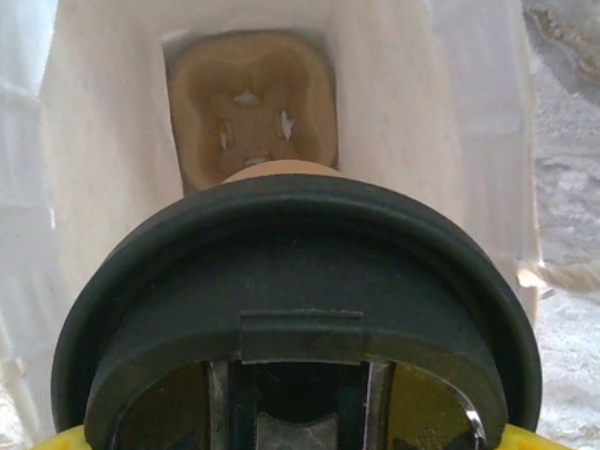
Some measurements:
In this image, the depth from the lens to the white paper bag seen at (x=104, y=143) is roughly 22.7 centimeters.
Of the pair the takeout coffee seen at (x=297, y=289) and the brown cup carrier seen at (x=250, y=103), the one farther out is the brown cup carrier.
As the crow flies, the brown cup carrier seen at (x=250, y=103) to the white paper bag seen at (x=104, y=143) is 15.8 centimeters.
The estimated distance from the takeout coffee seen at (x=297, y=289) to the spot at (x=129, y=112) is 22.3 centimeters.
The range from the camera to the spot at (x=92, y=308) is 8.2 centimeters.
